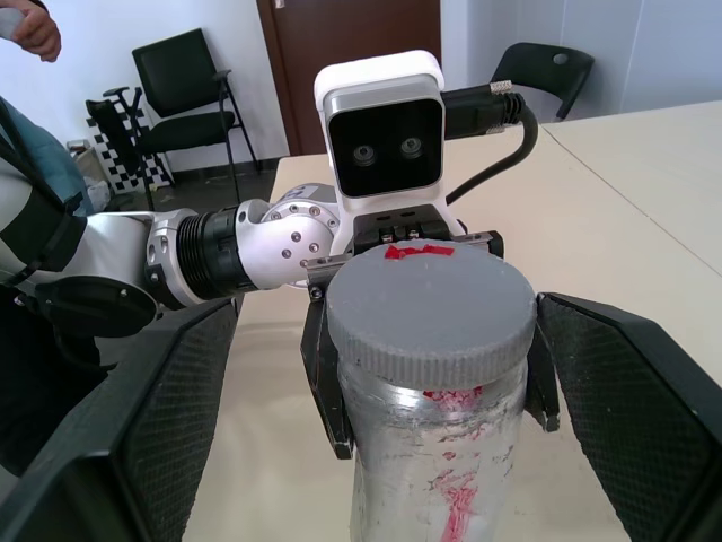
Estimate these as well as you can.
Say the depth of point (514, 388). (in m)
I'd say 0.093 metres.
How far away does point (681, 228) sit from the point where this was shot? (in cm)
Somewhere near 41.0 centimetres.
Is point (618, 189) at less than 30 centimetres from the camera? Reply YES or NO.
NO
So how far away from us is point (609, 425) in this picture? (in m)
Close to 0.074 metres.
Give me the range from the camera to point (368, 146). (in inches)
6.1 inches.
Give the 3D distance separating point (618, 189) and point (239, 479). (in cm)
Around 47.3 centimetres, point to point.
